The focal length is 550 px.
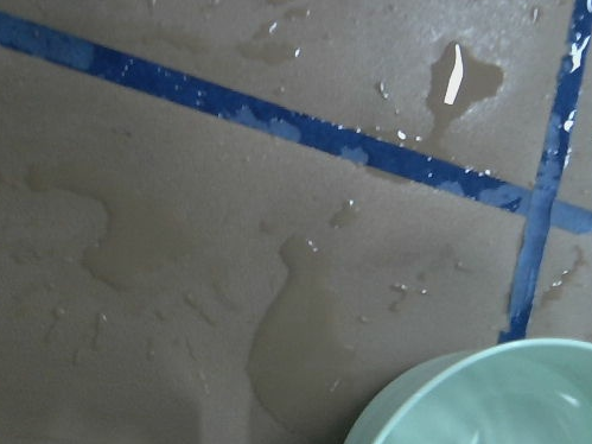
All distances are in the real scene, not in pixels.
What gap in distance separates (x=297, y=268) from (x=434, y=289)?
0.05 metres

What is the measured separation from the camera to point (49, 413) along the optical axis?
0.539 feet

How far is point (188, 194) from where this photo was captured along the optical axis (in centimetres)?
17.5

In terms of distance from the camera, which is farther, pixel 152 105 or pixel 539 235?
pixel 539 235

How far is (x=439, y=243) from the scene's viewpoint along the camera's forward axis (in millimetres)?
191

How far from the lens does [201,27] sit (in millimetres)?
178

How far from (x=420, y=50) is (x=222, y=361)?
0.12 meters

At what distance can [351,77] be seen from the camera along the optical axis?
0.19 metres

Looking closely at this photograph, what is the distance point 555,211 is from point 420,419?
9.0cm

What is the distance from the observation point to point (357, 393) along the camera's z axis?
18.3 centimetres

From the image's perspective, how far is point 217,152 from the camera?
6.98 inches

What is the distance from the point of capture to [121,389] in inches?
6.63

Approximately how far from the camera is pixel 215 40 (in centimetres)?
17.9

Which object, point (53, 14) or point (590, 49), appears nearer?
point (53, 14)

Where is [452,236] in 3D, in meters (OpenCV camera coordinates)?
(0.055, 0.005, 0.192)

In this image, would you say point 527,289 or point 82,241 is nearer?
point 82,241

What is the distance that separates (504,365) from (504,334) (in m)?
0.02

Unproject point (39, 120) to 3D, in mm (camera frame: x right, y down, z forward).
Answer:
(-77, -30, 168)

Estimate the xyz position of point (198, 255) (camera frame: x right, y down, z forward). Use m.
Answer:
(-0.031, 0.011, 0.175)

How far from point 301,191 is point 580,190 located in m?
0.10

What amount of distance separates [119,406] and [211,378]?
29mm
